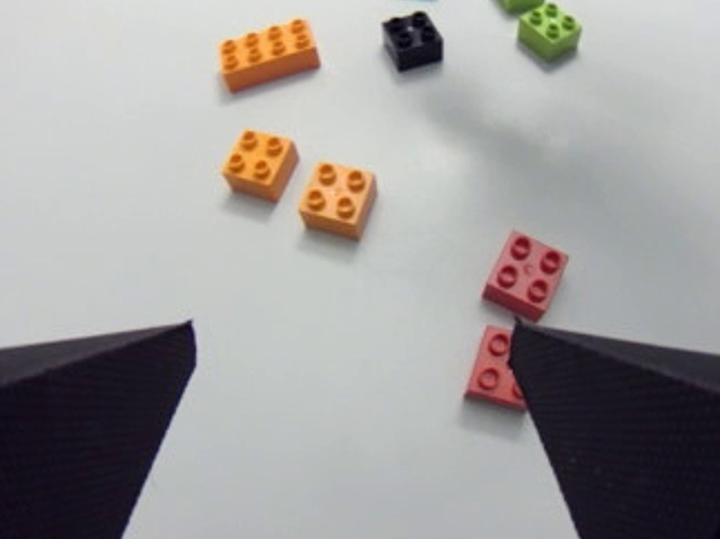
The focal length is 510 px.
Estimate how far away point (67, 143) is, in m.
0.329
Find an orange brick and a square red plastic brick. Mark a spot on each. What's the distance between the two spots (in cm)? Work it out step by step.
Orange brick: pixel (275, 52), depth ≈ 31.1 cm
Square red plastic brick: pixel (522, 279), depth ≈ 22.3 cm
Difference in the image plane ≈ 18.3 cm
Depth difference = 31.1 - 22.3 = 8.8 cm
Total distance = sqrt(difference in the image plane^2 + depth difference^2) = sqrt(18.3^2 + 8.8^2) = 20.3 cm
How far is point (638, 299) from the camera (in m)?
0.226
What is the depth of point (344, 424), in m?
0.219
